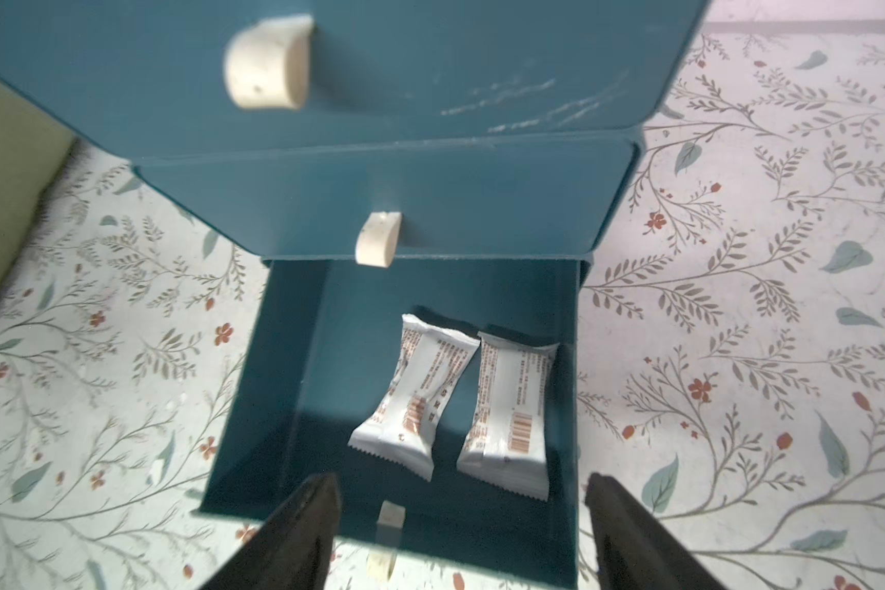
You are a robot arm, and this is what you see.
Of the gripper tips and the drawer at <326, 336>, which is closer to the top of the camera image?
The drawer at <326, 336> is nearer the top of the camera image than the gripper tips.
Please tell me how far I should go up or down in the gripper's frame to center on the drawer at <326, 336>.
It's 5.0 cm down.
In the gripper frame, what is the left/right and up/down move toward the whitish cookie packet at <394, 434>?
It's 4.5 cm left and 8.5 cm down.
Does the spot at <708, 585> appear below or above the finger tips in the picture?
The spot at <708, 585> appears below the finger tips in the picture.
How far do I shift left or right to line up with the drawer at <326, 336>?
10.3 cm left, more or less.
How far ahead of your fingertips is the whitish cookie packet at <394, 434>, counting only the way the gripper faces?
10.2 cm or so.
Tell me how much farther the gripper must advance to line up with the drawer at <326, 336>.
It's 15.8 cm.
